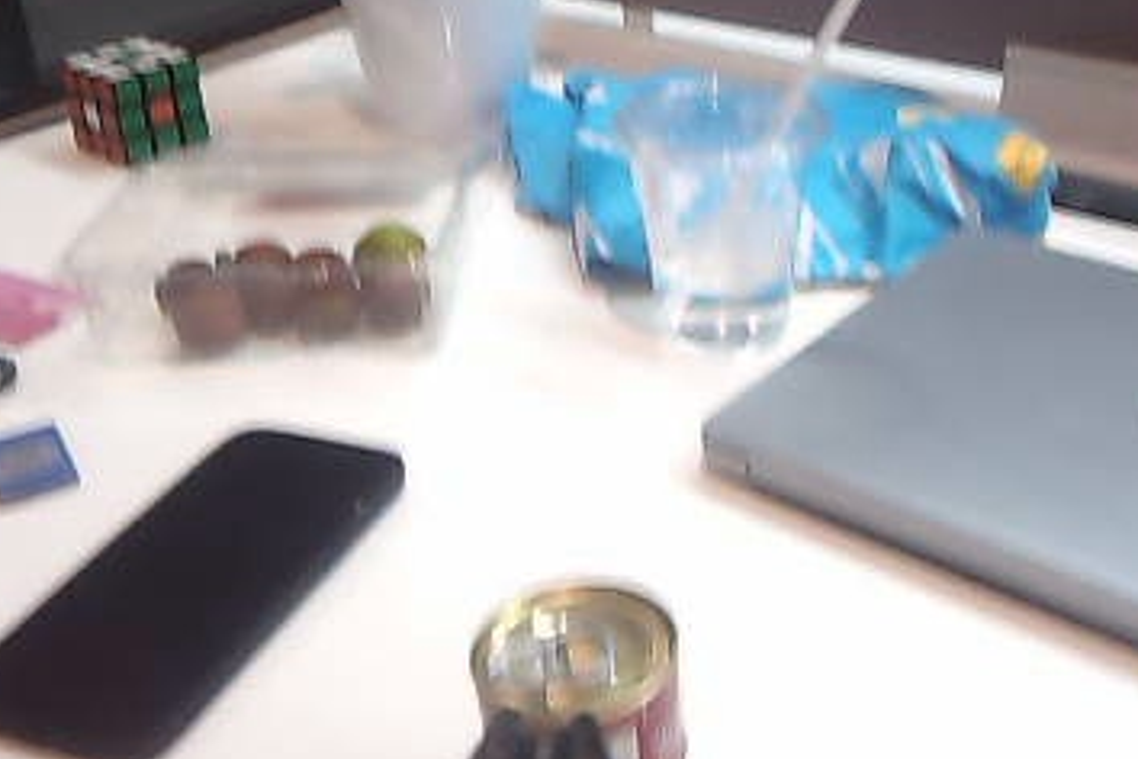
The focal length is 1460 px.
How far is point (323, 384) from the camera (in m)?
0.646
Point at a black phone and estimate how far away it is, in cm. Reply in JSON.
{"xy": [136, 644], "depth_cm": 48.1}
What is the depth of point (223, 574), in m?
0.511
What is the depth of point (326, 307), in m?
0.649
